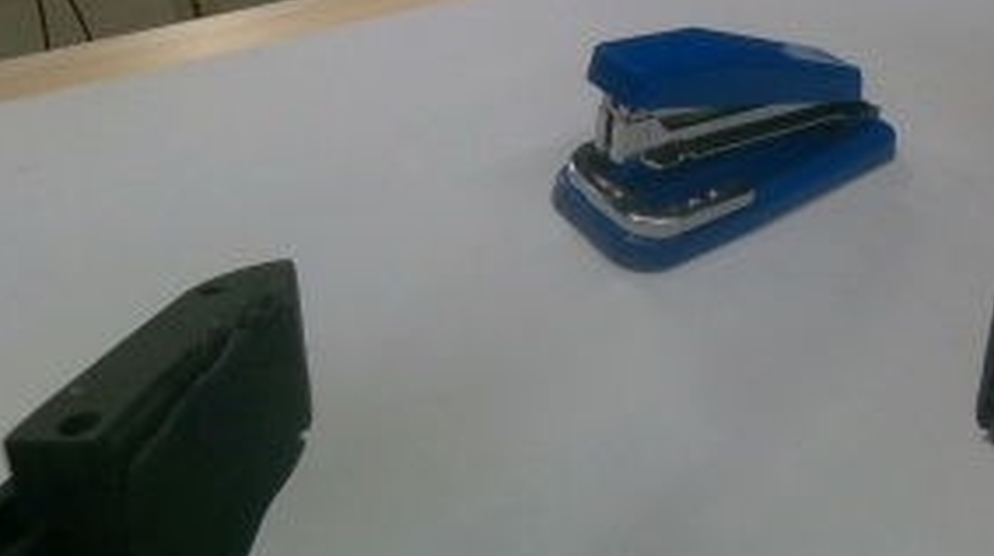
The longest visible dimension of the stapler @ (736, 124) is 10.8 cm.
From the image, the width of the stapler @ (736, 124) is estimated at 7.2 cm.
